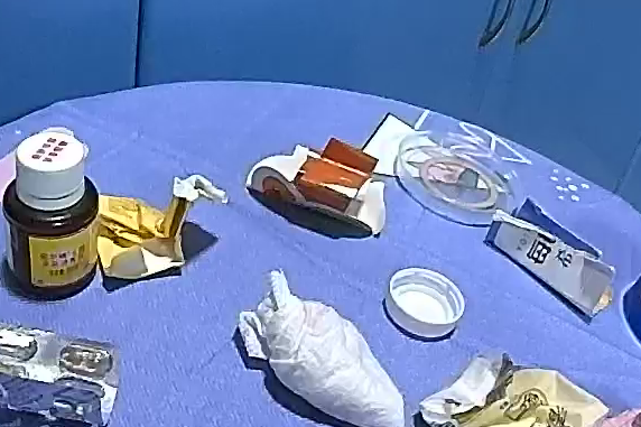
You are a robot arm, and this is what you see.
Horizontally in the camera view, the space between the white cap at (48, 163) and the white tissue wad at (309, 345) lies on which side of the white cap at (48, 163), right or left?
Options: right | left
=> right
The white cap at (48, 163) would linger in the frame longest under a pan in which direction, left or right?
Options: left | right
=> left
